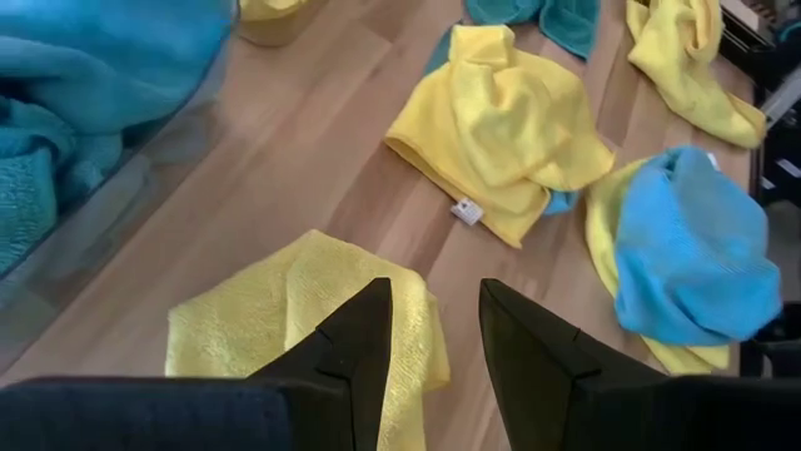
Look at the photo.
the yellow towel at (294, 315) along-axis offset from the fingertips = 12 centimetres.
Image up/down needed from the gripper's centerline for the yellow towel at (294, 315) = Down.
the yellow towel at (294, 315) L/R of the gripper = Left.
